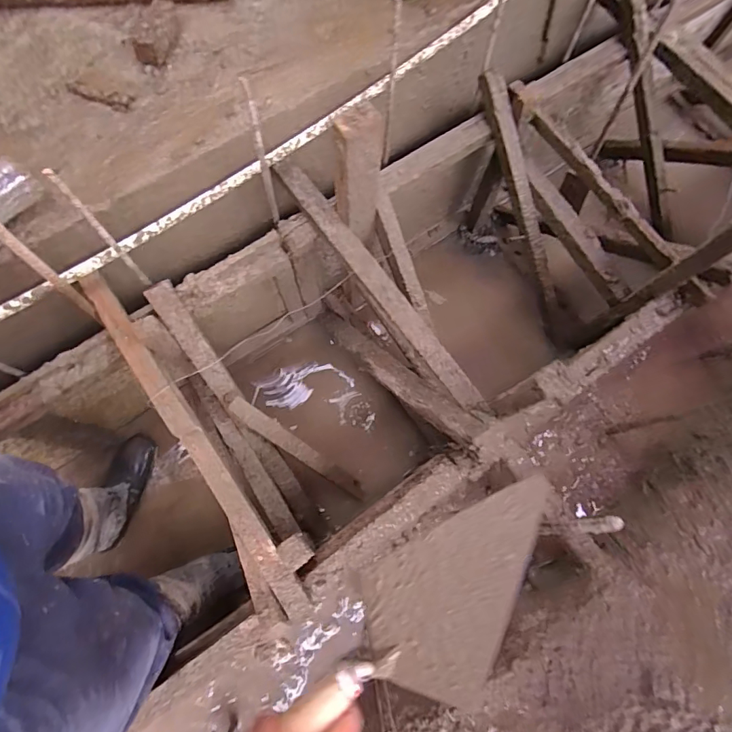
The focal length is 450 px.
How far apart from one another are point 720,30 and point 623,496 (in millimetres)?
1586

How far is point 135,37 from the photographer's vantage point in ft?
2.803

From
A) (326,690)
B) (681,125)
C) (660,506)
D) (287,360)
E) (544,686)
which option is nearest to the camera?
(326,690)

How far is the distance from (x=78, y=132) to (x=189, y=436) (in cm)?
60.3

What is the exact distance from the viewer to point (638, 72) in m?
1.020

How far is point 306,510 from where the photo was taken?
118.0 cm

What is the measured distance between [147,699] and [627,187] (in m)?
1.814

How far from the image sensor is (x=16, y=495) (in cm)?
61.1

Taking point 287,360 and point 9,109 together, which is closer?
point 9,109

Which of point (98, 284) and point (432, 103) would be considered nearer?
point (98, 284)

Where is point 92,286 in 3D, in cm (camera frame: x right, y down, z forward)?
(-51.6, -15.1, 84.8)

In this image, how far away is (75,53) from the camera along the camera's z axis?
2.848ft

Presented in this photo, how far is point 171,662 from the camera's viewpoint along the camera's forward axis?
0.744 metres

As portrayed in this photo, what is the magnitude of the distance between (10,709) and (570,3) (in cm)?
163.6

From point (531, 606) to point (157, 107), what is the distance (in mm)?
1124

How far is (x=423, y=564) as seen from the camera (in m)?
0.460

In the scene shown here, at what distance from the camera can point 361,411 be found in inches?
50.17

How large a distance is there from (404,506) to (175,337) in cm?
54.7

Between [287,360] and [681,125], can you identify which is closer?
[287,360]

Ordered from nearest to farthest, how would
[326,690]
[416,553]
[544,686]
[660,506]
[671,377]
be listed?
1. [326,690]
2. [416,553]
3. [544,686]
4. [660,506]
5. [671,377]

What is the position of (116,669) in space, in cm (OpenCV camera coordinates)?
(-31.0, 37.6, 56.2)

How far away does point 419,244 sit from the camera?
1.437 m

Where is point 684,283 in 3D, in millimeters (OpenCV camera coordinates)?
(625, -162, 894)
